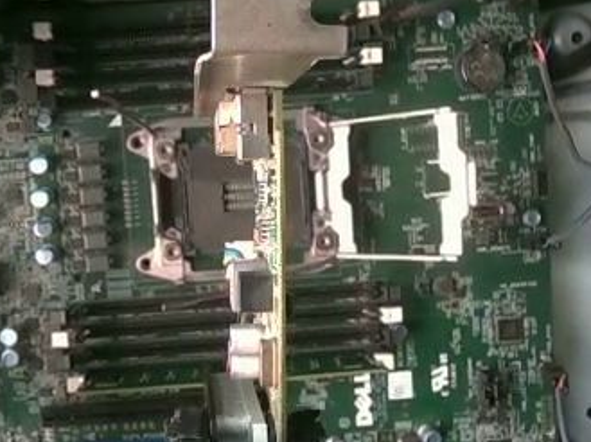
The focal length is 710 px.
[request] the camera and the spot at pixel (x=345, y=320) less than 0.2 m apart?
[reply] no
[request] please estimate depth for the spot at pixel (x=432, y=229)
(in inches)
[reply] It's about 13.4 in away.
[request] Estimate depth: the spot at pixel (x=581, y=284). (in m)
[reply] Close to 0.371 m.
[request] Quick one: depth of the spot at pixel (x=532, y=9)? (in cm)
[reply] It's roughly 34.2 cm from the lens.
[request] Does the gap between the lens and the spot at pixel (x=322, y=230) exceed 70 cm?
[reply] no
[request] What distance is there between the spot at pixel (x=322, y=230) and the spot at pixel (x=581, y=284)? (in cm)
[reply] I'd say 13.9 cm.
